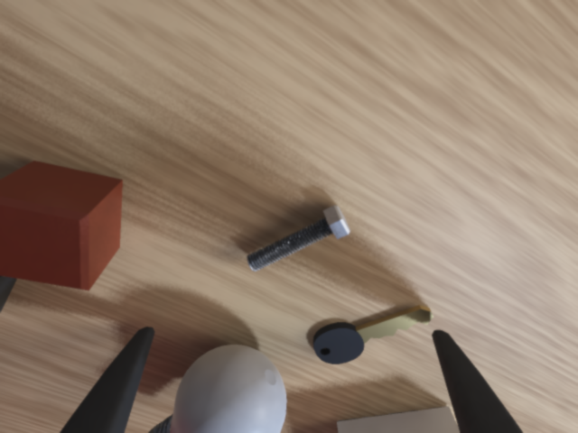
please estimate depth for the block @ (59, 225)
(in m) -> 0.084
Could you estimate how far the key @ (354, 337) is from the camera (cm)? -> 13.3
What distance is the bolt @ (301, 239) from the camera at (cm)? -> 10.8
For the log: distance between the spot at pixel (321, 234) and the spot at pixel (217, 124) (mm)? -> 43
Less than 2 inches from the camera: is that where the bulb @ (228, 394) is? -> no
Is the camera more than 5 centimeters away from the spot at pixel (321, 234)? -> yes
